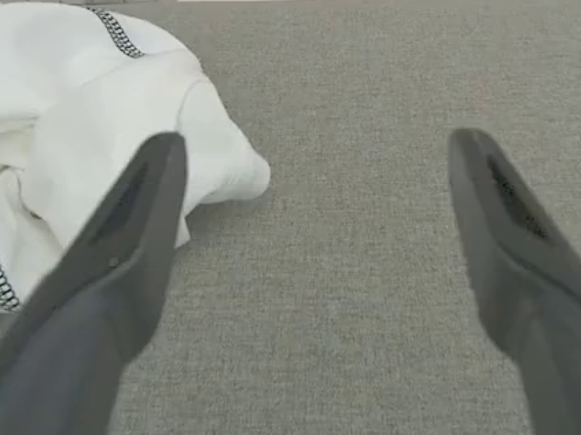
I wonder if the spot at (253, 281) is further away from the camera than the spot at (131, 246). (Y/N)
Y
What's the distance to the spot at (545, 102) from the camera position in cm?
Around 31.6 centimetres
What depth would a depth sensor at the camera report for the spot at (577, 222) in cm?
Around 26.3 centimetres
Range to the spot at (13, 225) in cm?
Around 23.3 centimetres
distance from camera to the spot at (58, 22) in cm?
Around 28.4 centimetres
Distance of the spot at (500, 190) from the lens in cm?
Around 9.9 centimetres
Tell me the distance between the spot at (253, 281) and the spot at (58, 22). Use cm.
Around 14.2 centimetres
